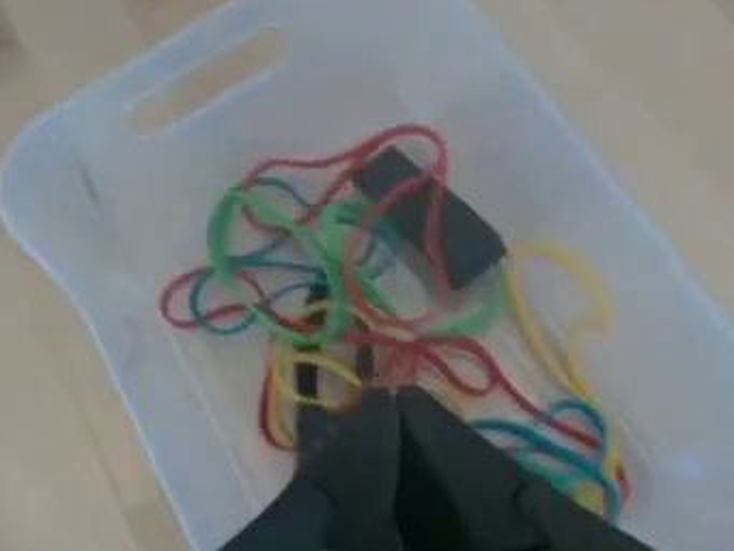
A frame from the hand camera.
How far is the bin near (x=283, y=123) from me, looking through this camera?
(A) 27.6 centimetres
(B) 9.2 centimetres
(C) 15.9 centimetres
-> A
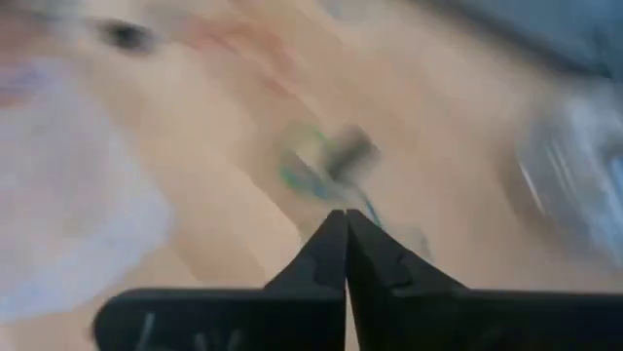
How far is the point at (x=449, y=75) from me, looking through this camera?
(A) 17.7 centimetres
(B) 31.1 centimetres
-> B
